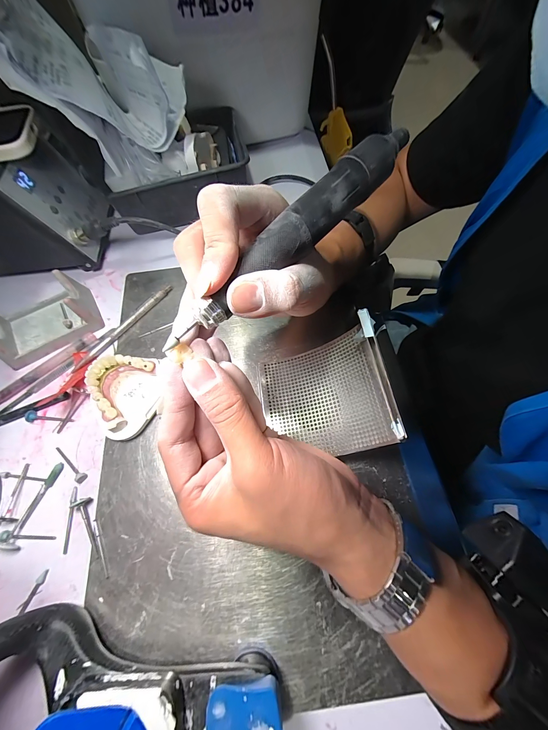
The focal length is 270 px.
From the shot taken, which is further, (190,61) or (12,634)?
(190,61)

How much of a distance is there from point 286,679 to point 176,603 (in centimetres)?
9.0

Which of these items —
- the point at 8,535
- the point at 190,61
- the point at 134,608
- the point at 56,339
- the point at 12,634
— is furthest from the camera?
the point at 190,61

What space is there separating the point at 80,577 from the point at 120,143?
0.416 meters

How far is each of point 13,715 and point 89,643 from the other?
0.069 metres

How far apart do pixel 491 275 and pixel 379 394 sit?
146mm

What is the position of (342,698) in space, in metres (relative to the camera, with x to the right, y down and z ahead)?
(0.045, 0.219, 0.177)

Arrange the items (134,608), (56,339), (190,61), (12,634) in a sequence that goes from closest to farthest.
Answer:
(12,634)
(134,608)
(56,339)
(190,61)

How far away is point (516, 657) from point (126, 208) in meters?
0.480

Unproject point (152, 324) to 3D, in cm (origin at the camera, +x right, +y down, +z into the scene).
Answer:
(-13.7, -4.6, 30.3)

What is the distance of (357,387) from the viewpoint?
0.219 m

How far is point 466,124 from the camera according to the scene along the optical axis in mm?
268

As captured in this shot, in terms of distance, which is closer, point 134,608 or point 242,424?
point 242,424

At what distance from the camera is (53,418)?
0.262m

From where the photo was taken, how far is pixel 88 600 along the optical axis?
0.203 m

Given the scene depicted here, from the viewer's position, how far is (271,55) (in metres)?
0.345

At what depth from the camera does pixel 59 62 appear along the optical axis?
24.5 cm

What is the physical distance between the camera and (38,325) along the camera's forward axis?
30.1 centimetres

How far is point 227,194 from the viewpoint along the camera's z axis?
0.123m

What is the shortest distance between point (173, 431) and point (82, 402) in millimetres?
190

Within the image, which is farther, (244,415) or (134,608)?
(134,608)

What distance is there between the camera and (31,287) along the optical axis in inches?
13.34

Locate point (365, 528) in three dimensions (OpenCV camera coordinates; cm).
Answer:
(4.5, 8.1, 13.3)
